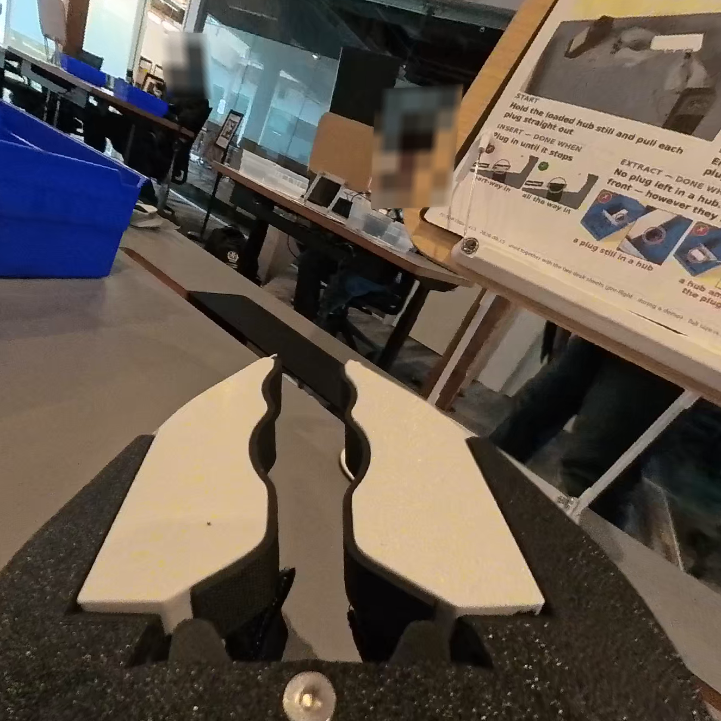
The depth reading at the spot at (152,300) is 41.7 cm.
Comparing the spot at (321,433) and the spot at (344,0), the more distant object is the spot at (344,0).
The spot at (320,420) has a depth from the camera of 35.7 cm.
